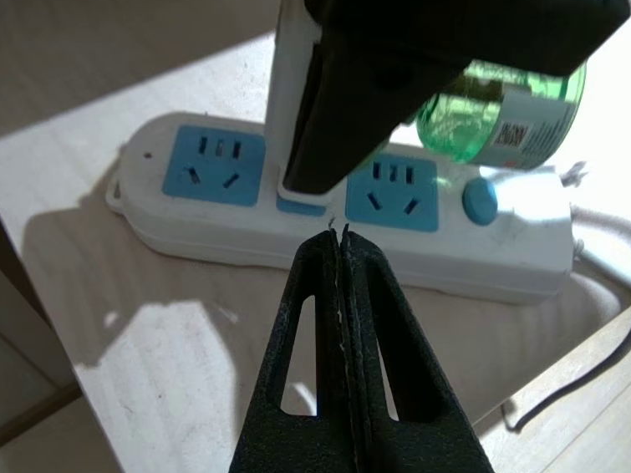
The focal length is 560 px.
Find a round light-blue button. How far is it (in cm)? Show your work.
Location: (480, 195)
Edges: (479, 178), (479, 225)
Apparent size = 225 − 178 = 47 px
Real size ≈ 1.8 cm
Depth = focal length × real size ÷ apparent size = 560 × 1.8 ÷ 47 = 21.4 cm
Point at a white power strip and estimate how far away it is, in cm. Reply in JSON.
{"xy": [502, 260], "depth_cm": 20.0}
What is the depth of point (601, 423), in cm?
102.0
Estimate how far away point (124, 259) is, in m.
0.239
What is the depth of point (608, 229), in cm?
26.3
